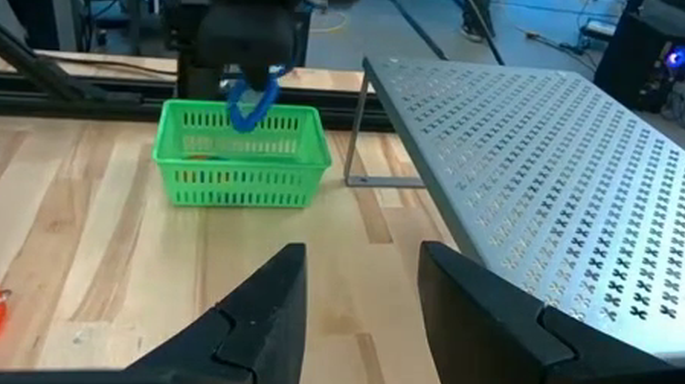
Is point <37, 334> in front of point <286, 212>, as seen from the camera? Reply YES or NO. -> YES
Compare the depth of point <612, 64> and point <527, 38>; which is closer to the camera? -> Point <612, 64>
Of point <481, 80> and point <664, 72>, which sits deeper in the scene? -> Point <664, 72>
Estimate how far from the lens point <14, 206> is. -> 41.0 cm
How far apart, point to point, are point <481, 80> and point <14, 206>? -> 41.4 cm
